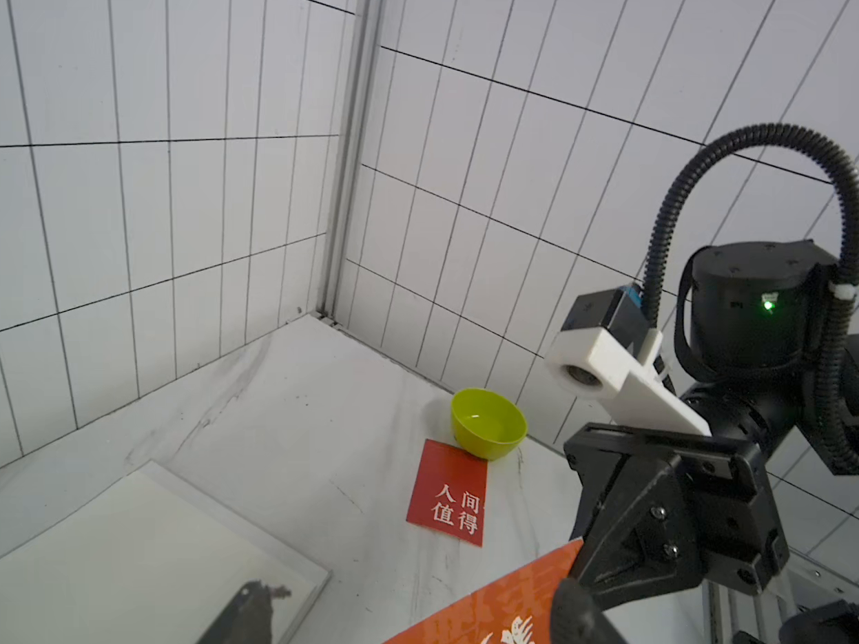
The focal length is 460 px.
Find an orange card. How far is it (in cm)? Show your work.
Pixel: (446, 505)
Endpoints: (415, 483), (484, 500)
Span in the image = sqrt((484 - 415)^2 + (500 - 483)^2) = 71 px
Physical span: about 9.1 cm
Depth = focal length * physical span / span in the image = 460 * 9.1 / 71 = 59.0 cm
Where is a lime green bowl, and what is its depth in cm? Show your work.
Pixel: (488, 417)
Endpoints: (452, 399), (516, 446)
Span in the image = sqrt((516 - 452)^2 + (446 - 399)^2) = 79 px
Physical span: about 11.2 cm
Depth = focal length * physical span / span in the image = 460 * 11.2 / 79 = 65.2 cm
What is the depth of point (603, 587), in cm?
23.0
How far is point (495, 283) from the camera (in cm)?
74.4
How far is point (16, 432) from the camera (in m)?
0.503
